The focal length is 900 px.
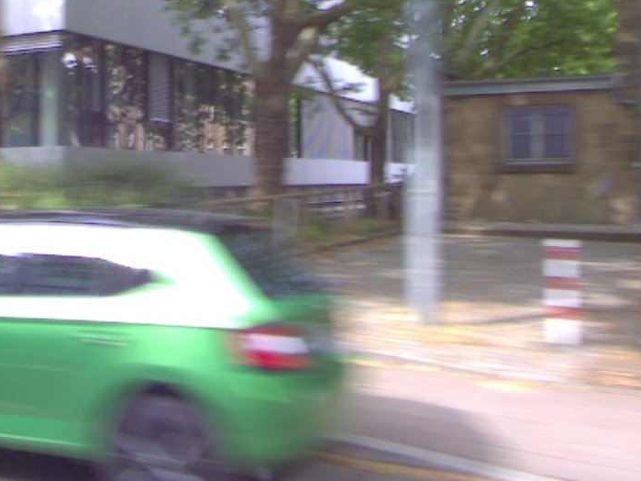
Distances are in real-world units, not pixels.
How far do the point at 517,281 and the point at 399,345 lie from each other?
5173 mm

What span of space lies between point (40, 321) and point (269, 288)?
1.17 metres

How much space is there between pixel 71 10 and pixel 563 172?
1305cm

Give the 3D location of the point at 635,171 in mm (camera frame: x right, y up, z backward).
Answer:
(6686, 1514, -21963)

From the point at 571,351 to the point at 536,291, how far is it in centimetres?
361

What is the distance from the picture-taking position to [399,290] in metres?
11.9

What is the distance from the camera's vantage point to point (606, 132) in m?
22.1

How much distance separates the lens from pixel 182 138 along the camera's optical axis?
101ft

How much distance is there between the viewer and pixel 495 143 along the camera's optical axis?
22.8 metres

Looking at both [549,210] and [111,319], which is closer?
[111,319]

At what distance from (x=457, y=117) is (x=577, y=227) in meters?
3.75

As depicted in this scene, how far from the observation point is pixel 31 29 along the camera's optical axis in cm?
2393

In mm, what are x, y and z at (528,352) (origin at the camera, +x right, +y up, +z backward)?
(1697, -900, -8412)

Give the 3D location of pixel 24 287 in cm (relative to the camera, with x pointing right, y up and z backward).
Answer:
(-152, -25, -447)

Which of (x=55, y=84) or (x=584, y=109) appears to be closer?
(x=584, y=109)

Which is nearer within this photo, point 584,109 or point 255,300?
point 255,300

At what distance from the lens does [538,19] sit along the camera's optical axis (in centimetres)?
3328

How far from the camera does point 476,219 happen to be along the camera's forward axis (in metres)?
23.0

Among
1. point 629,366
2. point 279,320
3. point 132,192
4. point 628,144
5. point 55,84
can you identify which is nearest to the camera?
point 279,320

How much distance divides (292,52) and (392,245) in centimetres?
421

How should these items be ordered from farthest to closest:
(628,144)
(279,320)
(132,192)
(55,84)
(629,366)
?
(55,84)
(628,144)
(132,192)
(629,366)
(279,320)

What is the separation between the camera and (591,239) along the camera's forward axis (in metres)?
20.4

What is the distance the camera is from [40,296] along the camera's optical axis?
4.56 metres
